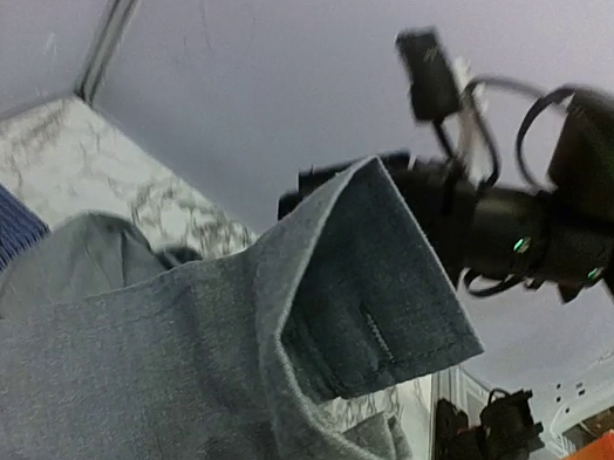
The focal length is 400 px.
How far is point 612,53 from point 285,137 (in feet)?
1.498

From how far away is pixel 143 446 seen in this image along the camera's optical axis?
112 mm

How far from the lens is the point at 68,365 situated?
120mm

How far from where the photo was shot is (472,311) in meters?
0.599

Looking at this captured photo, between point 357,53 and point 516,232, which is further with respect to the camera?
point 357,53

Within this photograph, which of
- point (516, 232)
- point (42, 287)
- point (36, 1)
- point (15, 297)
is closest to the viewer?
point (516, 232)

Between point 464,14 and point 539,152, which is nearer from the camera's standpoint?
point 464,14

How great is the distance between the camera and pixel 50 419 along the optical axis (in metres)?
0.108

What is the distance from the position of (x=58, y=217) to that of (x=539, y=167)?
588 mm

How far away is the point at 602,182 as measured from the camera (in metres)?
0.167

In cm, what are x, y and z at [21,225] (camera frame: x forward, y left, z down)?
(26.3, 23.1, -0.7)

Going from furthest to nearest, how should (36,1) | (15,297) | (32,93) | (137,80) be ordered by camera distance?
1. (137,80)
2. (32,93)
3. (36,1)
4. (15,297)

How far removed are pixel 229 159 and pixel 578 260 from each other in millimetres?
481

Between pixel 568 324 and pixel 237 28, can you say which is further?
pixel 568 324

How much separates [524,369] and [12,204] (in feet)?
2.606

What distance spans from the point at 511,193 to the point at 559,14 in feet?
1.135

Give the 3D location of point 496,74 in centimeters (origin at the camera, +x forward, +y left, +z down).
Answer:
(42.4, -23.1, -19.5)

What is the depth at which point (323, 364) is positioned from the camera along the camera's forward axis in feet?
0.386

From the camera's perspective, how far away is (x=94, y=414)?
113 millimetres

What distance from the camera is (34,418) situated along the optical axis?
0.349 ft

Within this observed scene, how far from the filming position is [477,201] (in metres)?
0.197

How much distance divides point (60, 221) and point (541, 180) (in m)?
0.587

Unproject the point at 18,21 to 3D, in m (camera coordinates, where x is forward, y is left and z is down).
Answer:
(0.330, 0.332, -0.244)
